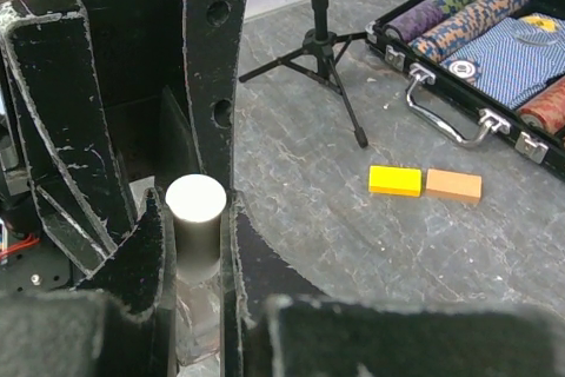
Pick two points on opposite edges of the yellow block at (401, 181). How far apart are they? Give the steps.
Physical span ≈ 5.1 cm
Opposite edges: (369, 179), (421, 183)
Span in the image = sqrt((421 - 369)^2 + (183 - 179)^2) = 52 px
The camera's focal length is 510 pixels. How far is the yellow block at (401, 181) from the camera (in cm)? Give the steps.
Depth = focal length * physical span / span in the image = 510 * 5.1 / 52 = 50.0 cm
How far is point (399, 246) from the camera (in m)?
0.486
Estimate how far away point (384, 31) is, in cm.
61.8
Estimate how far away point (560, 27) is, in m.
0.581
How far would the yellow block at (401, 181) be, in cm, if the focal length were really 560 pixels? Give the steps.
Depth = focal length * physical span / span in the image = 560 * 5.1 / 52 = 54.9 cm
